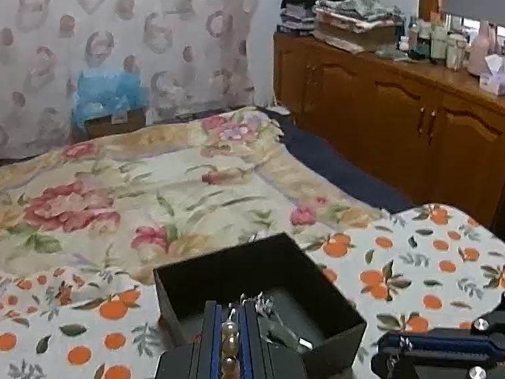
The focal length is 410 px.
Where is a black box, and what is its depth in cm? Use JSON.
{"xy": [273, 265], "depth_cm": 38.3}
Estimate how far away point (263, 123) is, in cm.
151.0
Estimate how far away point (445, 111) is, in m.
1.360
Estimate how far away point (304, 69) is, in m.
2.100
